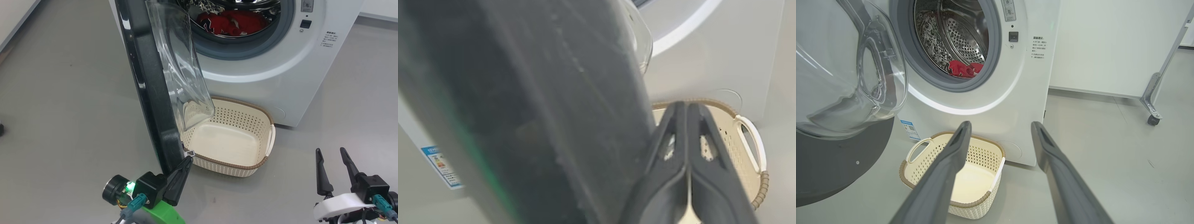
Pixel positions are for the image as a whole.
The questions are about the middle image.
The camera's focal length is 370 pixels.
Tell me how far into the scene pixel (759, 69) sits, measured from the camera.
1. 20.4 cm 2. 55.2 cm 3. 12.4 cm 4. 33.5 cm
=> 2
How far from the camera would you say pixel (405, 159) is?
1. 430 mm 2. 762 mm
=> 2
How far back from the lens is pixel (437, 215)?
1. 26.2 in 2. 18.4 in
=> 1
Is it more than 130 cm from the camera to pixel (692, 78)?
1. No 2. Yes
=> 1
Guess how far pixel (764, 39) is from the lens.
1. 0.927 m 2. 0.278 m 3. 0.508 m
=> 3
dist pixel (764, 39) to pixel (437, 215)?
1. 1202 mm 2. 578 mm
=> 2
